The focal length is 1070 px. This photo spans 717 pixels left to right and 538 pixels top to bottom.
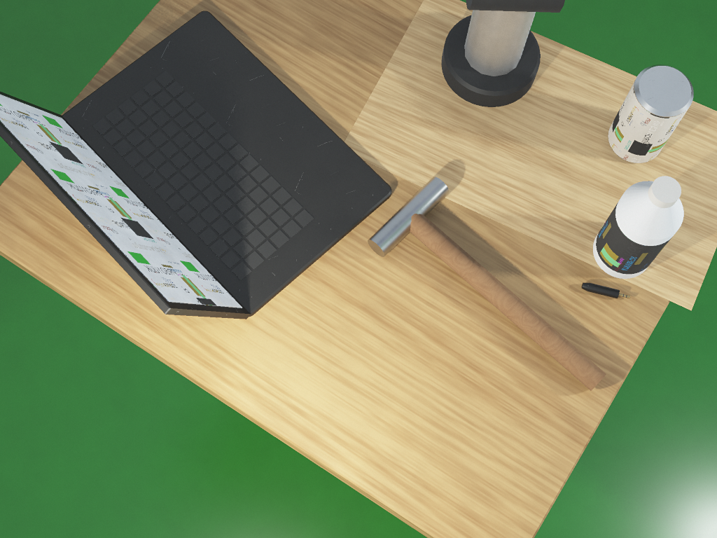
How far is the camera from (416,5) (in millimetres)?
1346

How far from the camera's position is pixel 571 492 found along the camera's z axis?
2.003 meters

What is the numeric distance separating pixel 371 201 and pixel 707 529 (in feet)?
3.719

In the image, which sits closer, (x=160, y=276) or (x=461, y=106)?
(x=160, y=276)

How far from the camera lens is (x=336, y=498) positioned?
1984 mm

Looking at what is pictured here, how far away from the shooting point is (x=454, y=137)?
128.2cm

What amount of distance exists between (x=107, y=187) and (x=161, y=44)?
0.777 ft

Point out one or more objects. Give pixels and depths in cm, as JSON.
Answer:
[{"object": "can", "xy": [650, 113], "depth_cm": 116.9}, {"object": "plug", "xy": [603, 290], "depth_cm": 120.9}]

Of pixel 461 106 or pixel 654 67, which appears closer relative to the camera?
pixel 654 67

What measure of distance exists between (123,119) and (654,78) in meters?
0.610

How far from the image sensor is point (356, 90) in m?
1.300

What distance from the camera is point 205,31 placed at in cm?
130.8

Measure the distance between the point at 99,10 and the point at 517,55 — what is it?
53.61 inches

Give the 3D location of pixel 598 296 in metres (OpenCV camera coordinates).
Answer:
(0.273, 0.031, 1.217)

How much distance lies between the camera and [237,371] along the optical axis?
46.08 inches

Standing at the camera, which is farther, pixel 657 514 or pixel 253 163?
pixel 657 514

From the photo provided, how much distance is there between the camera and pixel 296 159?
125.1cm

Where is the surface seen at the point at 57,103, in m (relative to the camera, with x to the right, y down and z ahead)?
(-0.634, -0.349, 2.254)
